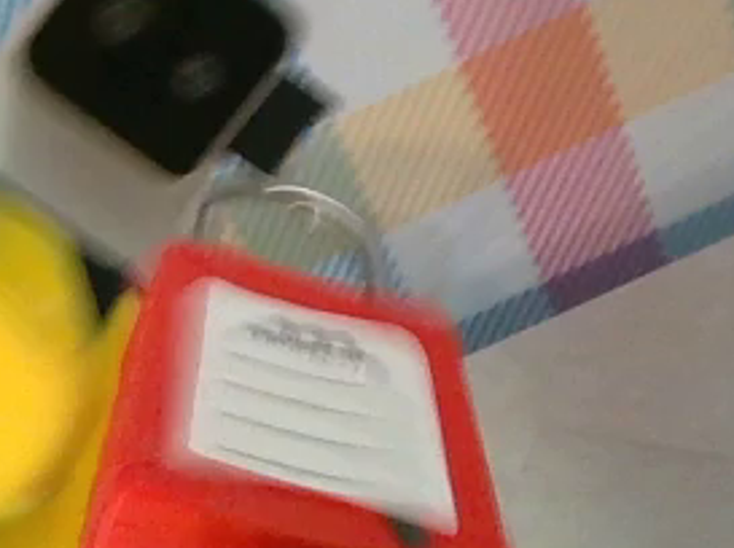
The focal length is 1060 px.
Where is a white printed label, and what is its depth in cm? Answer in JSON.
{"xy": [305, 396], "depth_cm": 10.4}
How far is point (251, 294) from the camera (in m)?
0.116
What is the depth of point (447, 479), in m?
0.100
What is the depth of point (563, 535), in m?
0.522
